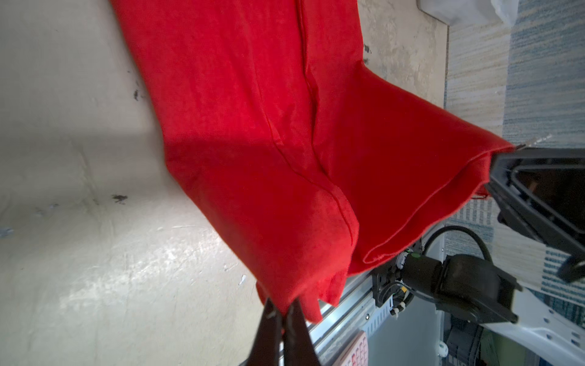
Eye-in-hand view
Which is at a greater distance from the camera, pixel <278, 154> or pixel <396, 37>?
pixel <396, 37>
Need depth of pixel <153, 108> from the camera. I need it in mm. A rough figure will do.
~142 millimetres
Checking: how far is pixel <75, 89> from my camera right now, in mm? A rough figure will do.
~120 millimetres
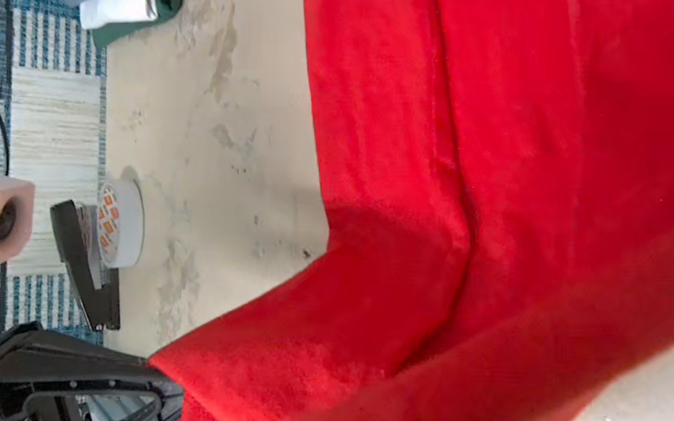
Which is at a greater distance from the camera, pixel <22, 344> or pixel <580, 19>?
pixel <22, 344>
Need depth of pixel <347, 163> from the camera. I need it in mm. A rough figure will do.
~296 millimetres
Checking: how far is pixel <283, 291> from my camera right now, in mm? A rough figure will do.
~272 millimetres
